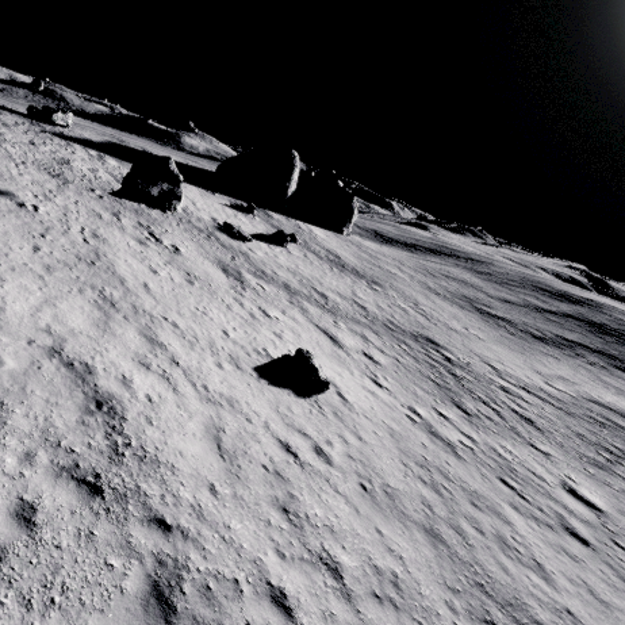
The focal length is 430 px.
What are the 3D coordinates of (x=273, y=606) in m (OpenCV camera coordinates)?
(-0.62, 4.78, 6.89)

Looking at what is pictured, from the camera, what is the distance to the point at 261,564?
7.50 m

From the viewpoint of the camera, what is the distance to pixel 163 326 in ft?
44.7

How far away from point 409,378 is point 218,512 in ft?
45.2

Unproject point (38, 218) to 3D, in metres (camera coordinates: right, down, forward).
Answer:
(-10.38, -3.53, 16.58)

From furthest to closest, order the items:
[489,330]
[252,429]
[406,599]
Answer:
[489,330] → [252,429] → [406,599]

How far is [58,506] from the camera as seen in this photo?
6.71m

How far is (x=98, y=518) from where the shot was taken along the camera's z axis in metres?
6.84

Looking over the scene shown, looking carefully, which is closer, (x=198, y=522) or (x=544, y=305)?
(x=198, y=522)

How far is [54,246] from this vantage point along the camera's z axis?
1503 cm

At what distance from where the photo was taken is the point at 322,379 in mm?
14776

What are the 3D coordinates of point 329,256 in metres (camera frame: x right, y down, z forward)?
(1.69, -5.35, 42.19)

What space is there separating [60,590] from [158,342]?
298 inches

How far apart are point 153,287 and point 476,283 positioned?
188 ft

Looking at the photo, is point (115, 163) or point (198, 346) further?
point (115, 163)

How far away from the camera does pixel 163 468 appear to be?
8.42 m

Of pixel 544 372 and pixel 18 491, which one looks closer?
pixel 18 491

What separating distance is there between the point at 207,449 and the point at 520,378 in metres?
25.3

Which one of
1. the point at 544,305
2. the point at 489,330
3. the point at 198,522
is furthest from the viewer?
the point at 544,305

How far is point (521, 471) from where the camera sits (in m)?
16.0

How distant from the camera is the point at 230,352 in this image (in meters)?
14.3

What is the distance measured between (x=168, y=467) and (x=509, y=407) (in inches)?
754

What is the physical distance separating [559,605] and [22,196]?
22530 mm
